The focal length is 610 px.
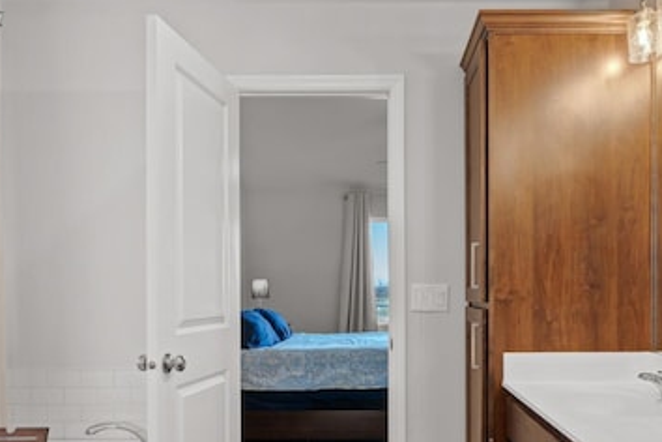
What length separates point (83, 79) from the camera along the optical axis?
285cm

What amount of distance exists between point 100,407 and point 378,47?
2010mm

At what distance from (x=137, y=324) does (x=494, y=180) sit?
5.40 ft

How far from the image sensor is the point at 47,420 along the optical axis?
2703 mm

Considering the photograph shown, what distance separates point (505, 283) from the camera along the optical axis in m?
2.11

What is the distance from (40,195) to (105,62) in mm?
653

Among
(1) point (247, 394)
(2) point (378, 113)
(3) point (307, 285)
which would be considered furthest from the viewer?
(3) point (307, 285)

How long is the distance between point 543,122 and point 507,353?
82cm

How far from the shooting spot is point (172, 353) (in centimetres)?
210

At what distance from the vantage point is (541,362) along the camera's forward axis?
2.09 meters

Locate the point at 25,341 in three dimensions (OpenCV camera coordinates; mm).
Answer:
(-1355, 544, 2763)

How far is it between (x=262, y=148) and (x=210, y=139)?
12.3 feet

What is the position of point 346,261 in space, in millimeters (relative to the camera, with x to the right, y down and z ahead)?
(190, 474, 6991)

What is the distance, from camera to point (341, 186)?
7.09 m

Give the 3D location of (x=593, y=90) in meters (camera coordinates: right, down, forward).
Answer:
(0.93, -0.45, 2.18)

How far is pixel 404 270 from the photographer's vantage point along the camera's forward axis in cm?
267

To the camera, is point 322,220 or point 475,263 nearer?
point 475,263

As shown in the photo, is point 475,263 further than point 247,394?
No

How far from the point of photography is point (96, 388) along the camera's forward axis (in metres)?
2.70

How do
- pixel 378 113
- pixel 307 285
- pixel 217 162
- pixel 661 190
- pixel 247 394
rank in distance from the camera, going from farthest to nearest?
pixel 307 285
pixel 378 113
pixel 247 394
pixel 217 162
pixel 661 190

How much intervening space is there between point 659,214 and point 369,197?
5087 mm

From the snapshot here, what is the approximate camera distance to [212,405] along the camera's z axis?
7.84ft
